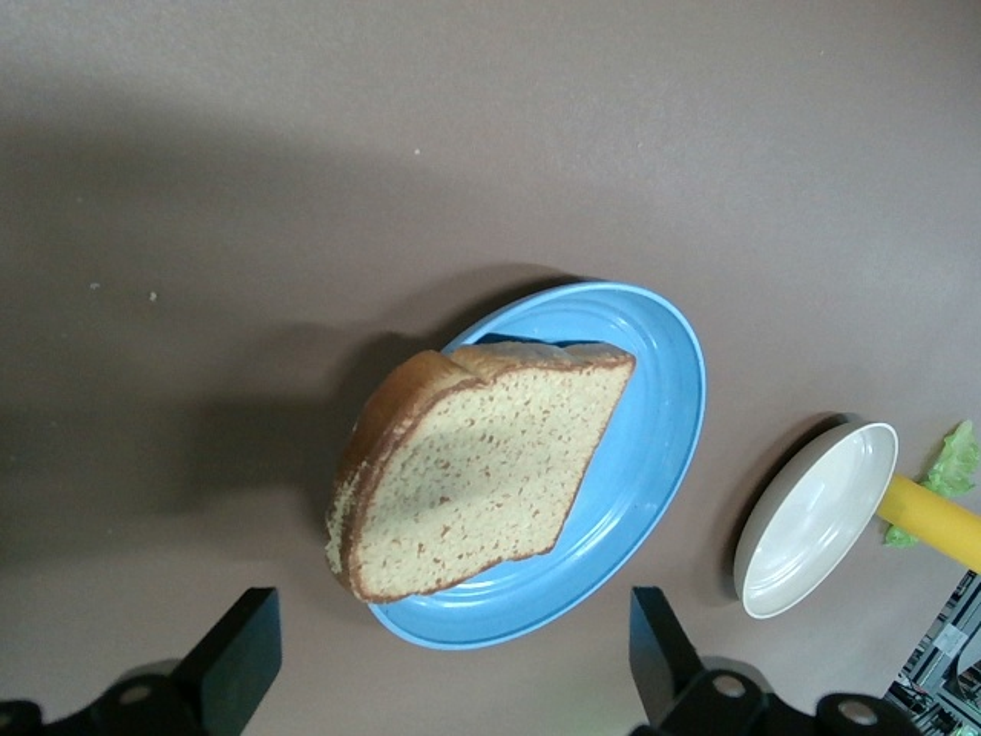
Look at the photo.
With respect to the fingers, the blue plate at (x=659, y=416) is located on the right.
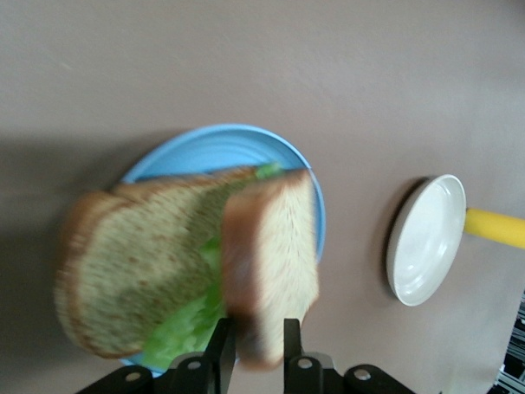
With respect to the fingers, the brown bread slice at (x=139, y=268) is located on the left.
